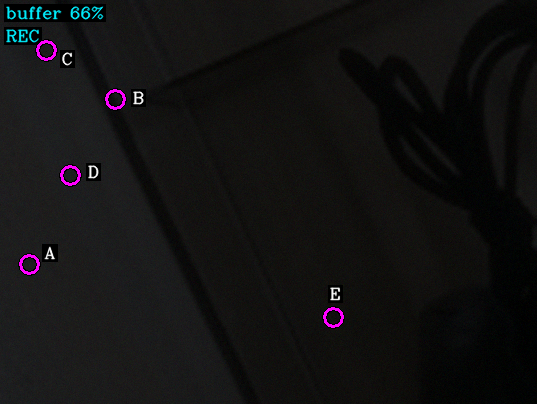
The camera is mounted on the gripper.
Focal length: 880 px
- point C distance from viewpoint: 12.3 cm.
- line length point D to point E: 4.0 cm.
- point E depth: 12.3 cm.
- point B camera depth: 12.2 cm.
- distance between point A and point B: 2.5 cm.
